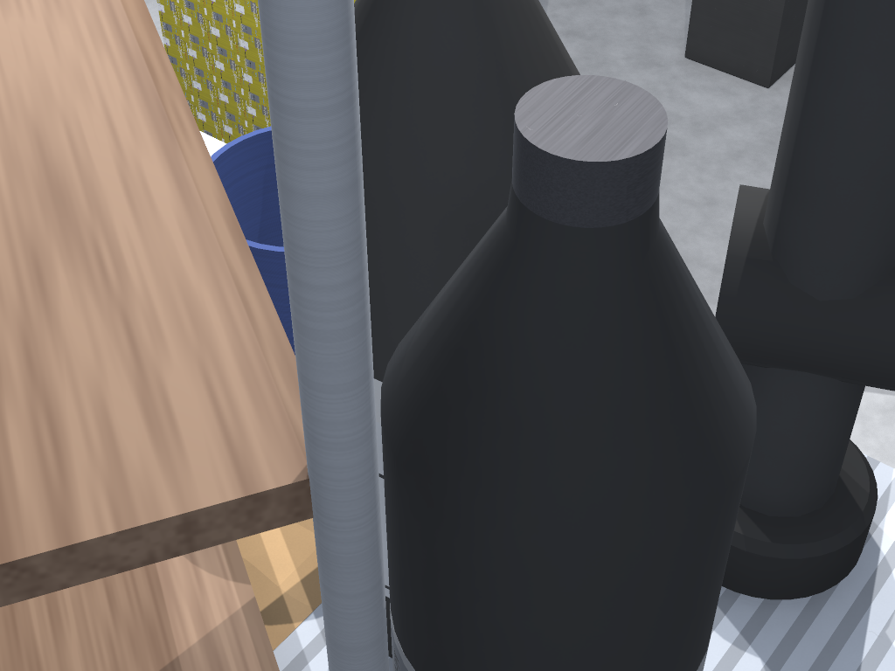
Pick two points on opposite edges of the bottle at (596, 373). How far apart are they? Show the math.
True size: about 8.3 cm
Endpoints: (385, 373), (745, 373)
Apparent size = 745 - 385 = 360 px
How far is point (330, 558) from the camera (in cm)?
27.9
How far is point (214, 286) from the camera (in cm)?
30.9
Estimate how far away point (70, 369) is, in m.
0.290
